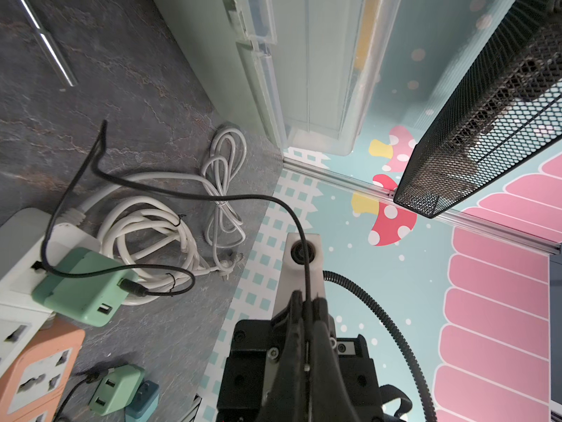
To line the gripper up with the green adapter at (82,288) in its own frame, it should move 16 cm to the left and 4 cm down.
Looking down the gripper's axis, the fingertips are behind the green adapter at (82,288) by 6 cm.
